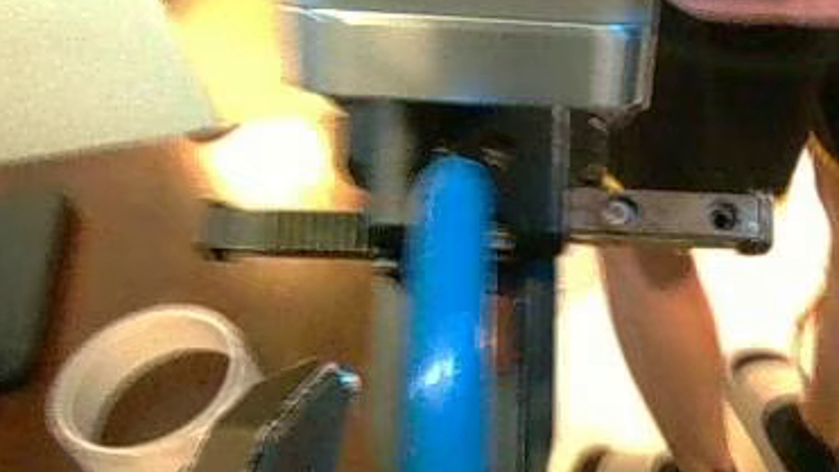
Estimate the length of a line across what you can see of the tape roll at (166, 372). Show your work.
True size ~ 9.8 cm
Endpoints: (78, 461), (222, 317)
Size in the image = sqrt((222 - 78)**2 + (461 - 317)**2) = 204 px
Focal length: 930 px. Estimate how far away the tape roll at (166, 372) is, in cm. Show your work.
Distance from the camera = focal length * true size / size in the image = 930 * 9.8 / 204 = 44.7 cm
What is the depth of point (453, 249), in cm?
10.5
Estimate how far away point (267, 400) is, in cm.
9.1
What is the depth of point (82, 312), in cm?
51.6
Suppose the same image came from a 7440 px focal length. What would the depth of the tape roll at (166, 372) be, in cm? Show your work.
Distance from the camera = focal length * true size / size in the image = 7440 * 9.8 / 204 = 357.4 cm
